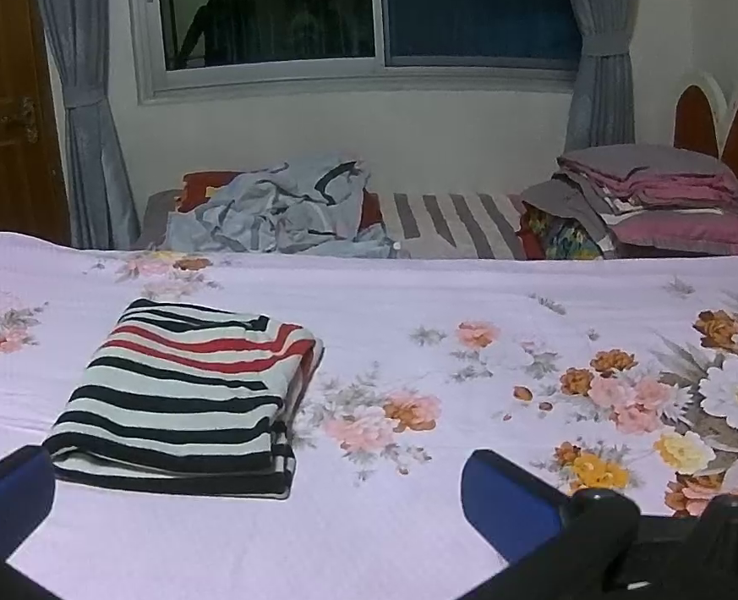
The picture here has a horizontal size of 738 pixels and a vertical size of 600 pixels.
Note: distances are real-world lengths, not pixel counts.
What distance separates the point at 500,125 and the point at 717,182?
3.041 ft

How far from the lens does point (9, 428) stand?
575mm

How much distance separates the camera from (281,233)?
1.719 meters

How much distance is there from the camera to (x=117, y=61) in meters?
2.076

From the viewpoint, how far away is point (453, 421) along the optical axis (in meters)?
0.631

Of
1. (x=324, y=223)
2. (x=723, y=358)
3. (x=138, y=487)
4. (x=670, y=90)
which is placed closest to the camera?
(x=138, y=487)

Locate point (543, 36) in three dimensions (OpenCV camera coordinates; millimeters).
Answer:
(662, -940, 2096)

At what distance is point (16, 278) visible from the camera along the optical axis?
0.896 meters

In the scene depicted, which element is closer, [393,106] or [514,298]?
[514,298]

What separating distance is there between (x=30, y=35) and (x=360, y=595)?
231.2 centimetres

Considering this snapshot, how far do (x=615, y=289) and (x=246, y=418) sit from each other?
1.900 feet

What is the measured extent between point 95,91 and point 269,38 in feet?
2.142

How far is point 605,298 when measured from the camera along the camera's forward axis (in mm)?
864

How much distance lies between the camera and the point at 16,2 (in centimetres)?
190.1

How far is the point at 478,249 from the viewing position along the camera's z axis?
5.886 ft

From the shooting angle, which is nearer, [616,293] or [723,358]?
[723,358]

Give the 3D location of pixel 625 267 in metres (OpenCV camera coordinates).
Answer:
(0.413, -0.051, 0.950)

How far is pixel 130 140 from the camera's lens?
218.7 centimetres

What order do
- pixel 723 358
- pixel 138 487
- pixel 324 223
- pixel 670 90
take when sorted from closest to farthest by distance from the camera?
pixel 138 487, pixel 723 358, pixel 324 223, pixel 670 90

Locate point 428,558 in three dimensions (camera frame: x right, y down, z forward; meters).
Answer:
(0.052, 0.201, 0.468)

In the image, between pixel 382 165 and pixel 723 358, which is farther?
pixel 382 165

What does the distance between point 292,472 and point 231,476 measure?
0.055 m

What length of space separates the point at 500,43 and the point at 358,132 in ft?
2.043
